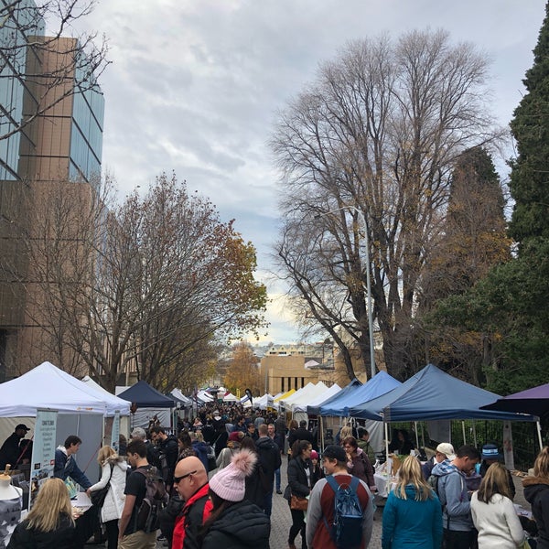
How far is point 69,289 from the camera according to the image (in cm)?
2122

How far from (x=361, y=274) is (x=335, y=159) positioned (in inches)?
242

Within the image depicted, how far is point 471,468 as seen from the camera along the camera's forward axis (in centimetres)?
697

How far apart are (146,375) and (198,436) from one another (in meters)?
18.6

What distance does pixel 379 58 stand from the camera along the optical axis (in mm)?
31438

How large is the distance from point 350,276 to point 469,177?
742 centimetres

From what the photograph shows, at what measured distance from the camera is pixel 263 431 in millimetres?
10133

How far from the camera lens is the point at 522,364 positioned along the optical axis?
64.3 ft

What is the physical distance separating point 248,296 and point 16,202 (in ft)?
34.2

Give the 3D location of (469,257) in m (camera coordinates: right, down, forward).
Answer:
(8.16, -0.71, 25.23)

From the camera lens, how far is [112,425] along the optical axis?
42.0 feet

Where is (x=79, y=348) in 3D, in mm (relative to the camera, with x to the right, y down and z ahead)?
(-7023, 2648, 21719)

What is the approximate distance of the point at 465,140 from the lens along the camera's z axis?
30578mm

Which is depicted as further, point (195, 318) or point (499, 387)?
point (195, 318)

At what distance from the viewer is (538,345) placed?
17.4 m

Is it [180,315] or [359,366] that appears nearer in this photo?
[180,315]

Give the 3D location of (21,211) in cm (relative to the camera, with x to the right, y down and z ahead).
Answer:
(-1061, -263, 2534)

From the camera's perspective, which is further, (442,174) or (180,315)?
(442,174)

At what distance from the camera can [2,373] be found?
35.4 m

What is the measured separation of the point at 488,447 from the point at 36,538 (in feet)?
17.7

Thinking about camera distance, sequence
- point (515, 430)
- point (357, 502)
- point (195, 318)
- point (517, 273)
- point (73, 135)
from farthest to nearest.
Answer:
point (73, 135)
point (195, 318)
point (515, 430)
point (517, 273)
point (357, 502)

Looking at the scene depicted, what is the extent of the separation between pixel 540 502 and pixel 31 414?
717cm

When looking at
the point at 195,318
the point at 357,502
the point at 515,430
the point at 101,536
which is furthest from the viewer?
the point at 195,318
